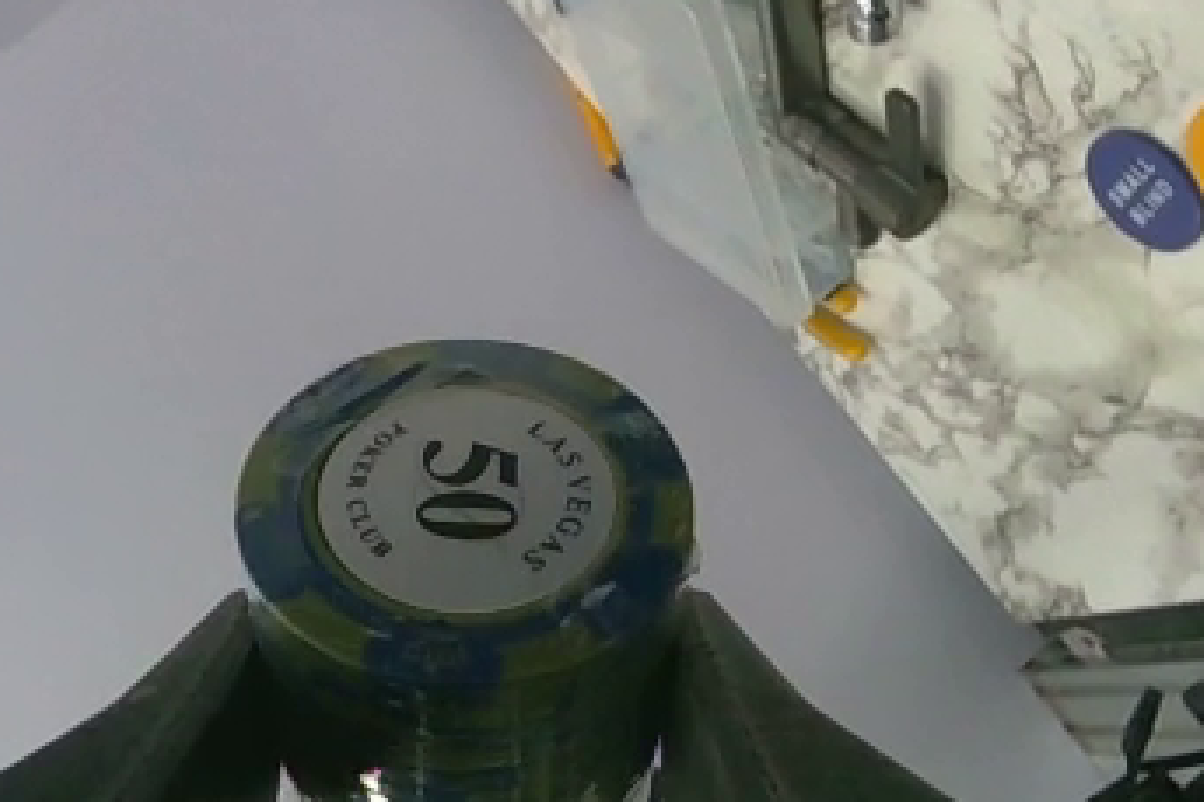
Q: Estimate the blue disc near (1146, 187)'s real width, not how big it looks in the image. Roughly is fine.
A: About 5 centimeters
